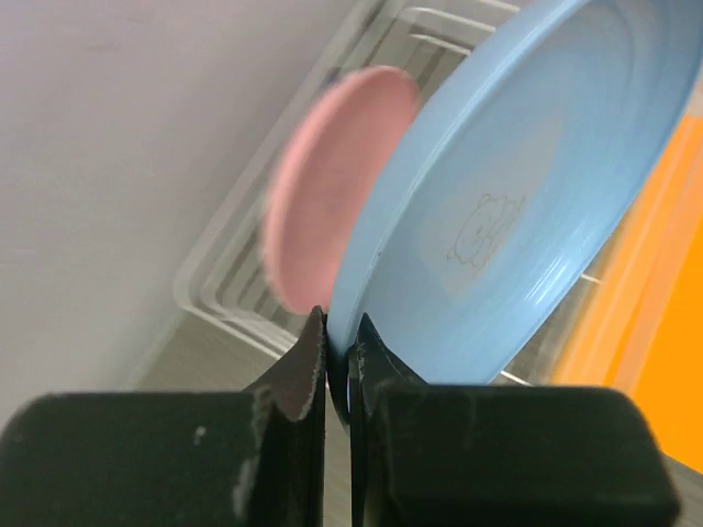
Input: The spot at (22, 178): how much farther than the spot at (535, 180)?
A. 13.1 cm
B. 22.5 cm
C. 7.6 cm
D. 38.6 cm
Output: C
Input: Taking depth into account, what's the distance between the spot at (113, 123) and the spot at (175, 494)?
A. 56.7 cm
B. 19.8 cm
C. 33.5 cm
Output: C
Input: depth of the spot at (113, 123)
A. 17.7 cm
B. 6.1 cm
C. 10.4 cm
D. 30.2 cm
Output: D
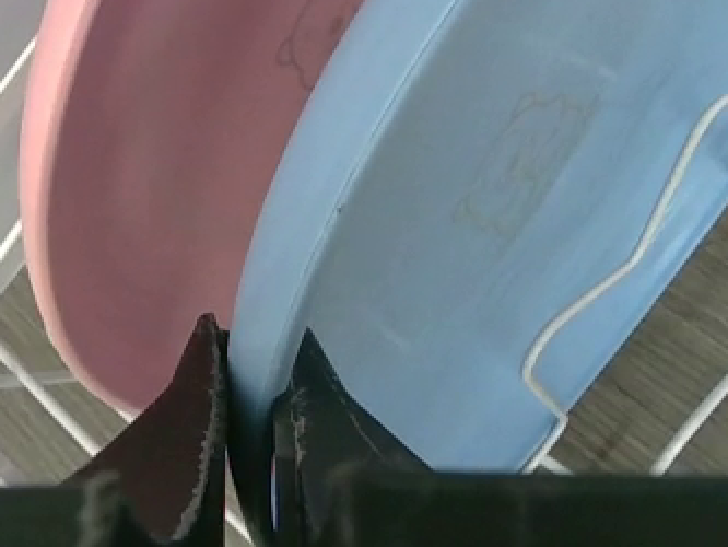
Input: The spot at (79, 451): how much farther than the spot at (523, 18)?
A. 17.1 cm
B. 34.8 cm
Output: A
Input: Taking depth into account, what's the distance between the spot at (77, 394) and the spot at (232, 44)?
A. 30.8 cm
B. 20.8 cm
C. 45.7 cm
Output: B
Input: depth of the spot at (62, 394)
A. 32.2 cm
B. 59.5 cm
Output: A
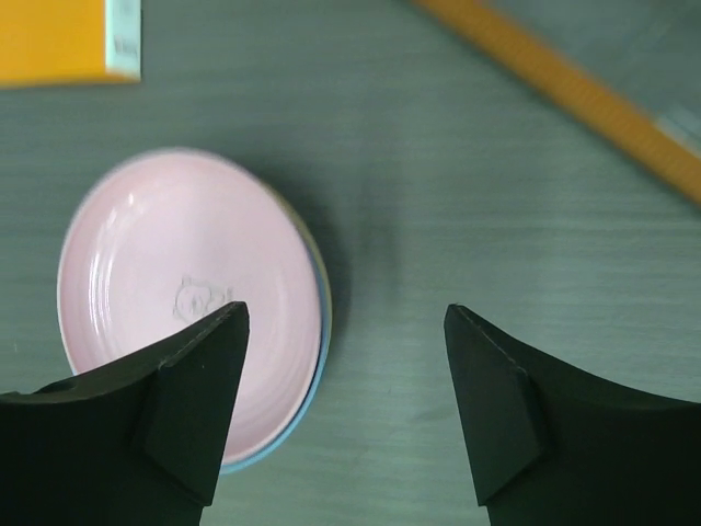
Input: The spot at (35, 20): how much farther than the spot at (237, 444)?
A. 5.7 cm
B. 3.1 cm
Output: A
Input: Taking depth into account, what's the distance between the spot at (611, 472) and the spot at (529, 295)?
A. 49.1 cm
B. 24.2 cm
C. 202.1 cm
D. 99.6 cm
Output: B
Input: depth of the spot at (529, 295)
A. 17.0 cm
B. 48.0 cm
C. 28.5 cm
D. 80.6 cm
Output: C
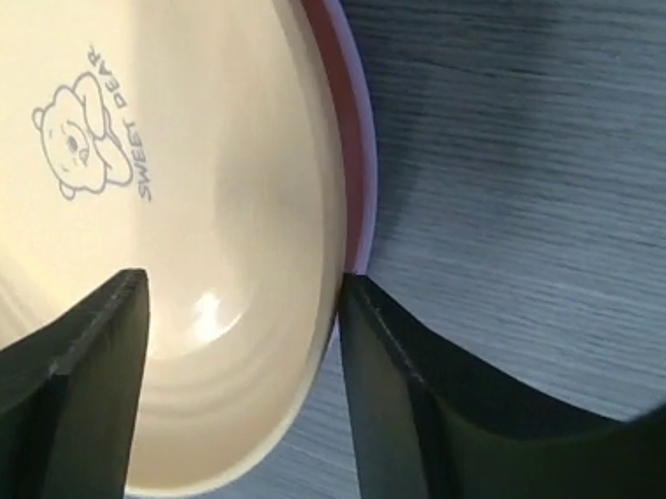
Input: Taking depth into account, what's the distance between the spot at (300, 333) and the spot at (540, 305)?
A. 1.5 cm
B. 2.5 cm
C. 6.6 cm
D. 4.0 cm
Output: C
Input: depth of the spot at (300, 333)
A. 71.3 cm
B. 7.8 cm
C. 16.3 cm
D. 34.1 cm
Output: C
